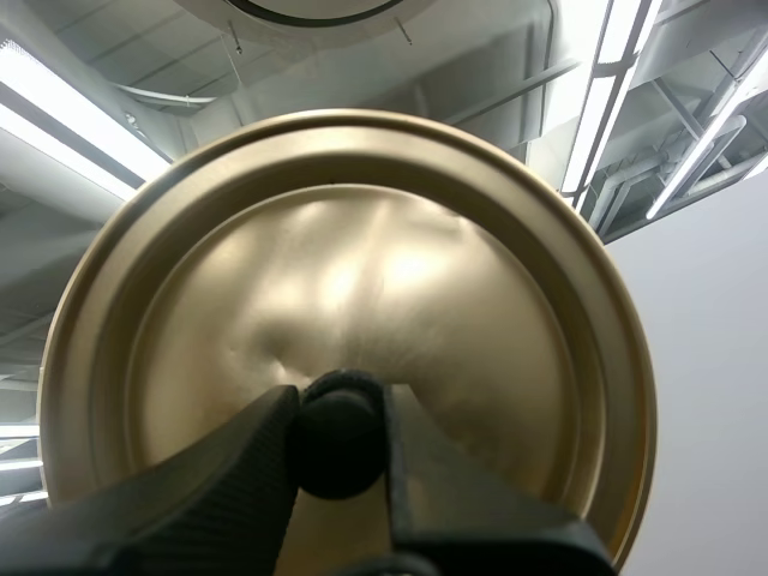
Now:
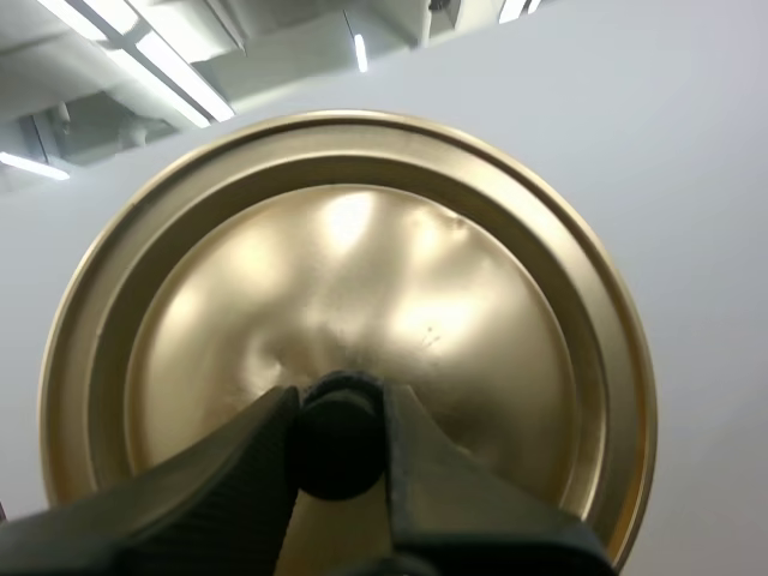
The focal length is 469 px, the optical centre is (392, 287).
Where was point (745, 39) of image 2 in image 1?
out of view
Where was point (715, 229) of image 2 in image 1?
out of view
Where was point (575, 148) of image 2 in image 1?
[727, 360]
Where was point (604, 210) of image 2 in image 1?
out of view
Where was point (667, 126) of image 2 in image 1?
out of view
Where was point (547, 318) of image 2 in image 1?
moved
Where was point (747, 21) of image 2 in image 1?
out of view
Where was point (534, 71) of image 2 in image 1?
[657, 285]
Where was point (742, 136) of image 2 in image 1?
out of view
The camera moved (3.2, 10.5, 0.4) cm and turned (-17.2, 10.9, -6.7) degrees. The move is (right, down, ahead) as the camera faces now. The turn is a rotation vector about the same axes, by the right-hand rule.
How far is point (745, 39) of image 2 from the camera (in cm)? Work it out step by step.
Same point in image 1: out of view, so can't triangulate
Depth: about 47.3 cm
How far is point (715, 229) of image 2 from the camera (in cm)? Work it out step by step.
Same point in image 1: out of view, so can't triangulate
Depth: about 47.2 cm
